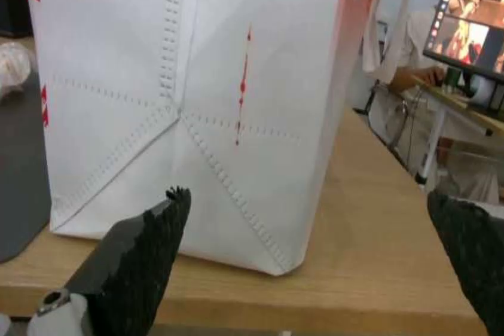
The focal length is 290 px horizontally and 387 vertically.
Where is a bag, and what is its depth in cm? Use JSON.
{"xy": [203, 88], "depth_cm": 19.6}
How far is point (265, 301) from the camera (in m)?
0.236
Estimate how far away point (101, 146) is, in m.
0.211
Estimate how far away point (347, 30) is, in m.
0.206
